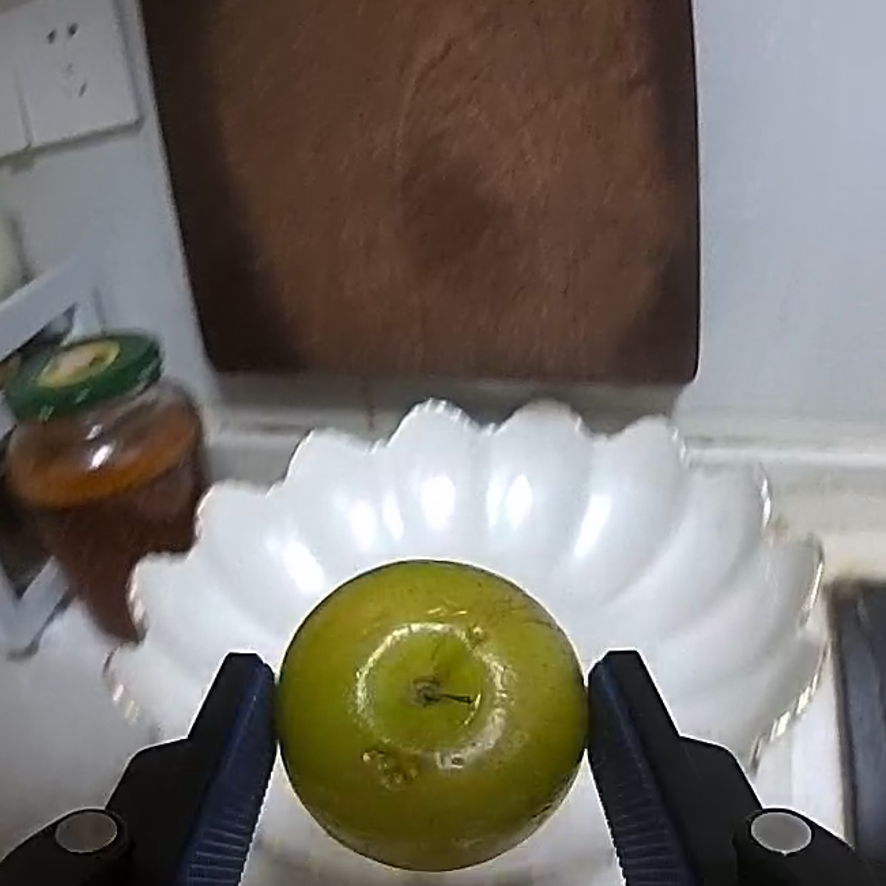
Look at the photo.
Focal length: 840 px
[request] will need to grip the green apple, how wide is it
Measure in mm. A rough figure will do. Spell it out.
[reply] Forty-three millimetres
